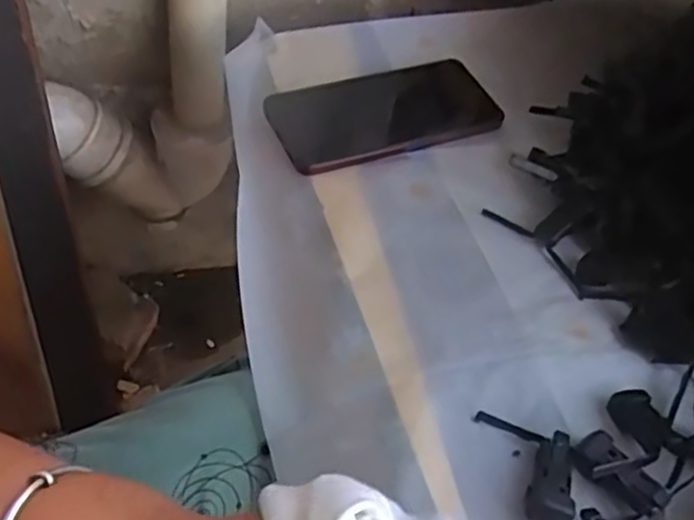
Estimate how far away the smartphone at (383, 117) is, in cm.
53.1
